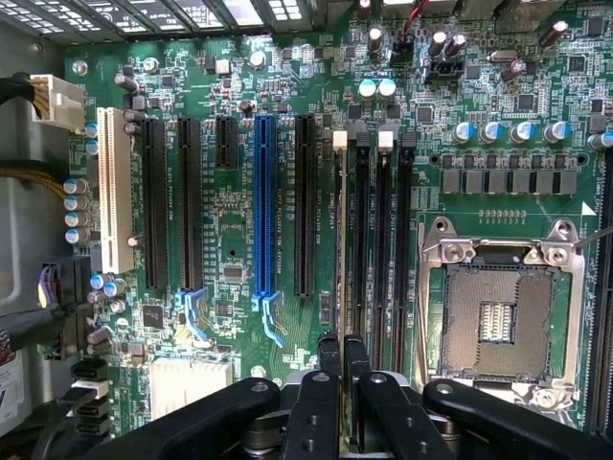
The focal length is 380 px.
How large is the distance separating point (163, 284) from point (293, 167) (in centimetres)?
9.5

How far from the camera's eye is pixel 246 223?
0.655 ft

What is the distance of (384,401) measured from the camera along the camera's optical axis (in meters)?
0.095

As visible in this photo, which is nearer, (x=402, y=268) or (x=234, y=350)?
(x=402, y=268)

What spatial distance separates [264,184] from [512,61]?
0.131 m

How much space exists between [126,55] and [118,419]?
0.208 m

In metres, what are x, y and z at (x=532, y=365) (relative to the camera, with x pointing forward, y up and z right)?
(0.183, -0.064, 0.111)

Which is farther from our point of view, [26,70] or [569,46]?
[26,70]

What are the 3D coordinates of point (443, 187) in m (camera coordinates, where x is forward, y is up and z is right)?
(0.180, 0.022, 0.066)

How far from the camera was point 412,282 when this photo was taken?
0.618ft

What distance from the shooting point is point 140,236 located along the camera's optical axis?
20.3 centimetres

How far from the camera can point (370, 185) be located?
187 millimetres

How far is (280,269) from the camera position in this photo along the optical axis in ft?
0.654

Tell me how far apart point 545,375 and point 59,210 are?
10.61 inches

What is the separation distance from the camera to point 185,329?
0.689 ft

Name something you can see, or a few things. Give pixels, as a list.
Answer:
- ram [343,240]

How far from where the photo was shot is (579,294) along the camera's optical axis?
0.178 metres

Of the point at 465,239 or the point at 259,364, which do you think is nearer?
the point at 465,239
